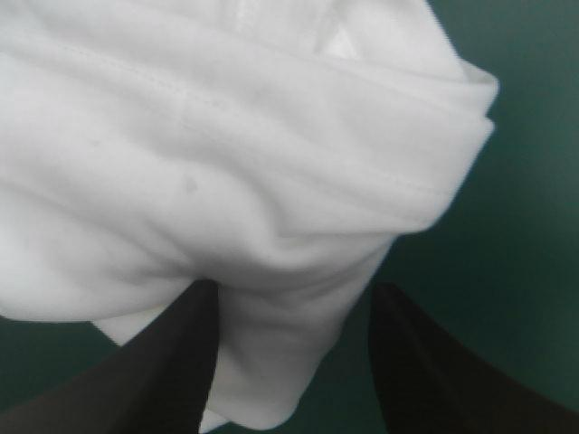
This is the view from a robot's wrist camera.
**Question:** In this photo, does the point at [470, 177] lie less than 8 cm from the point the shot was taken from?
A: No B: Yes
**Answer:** A

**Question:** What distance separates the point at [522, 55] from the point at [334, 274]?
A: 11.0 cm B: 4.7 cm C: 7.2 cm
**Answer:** C

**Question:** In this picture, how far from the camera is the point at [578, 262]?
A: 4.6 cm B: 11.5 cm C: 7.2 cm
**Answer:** B

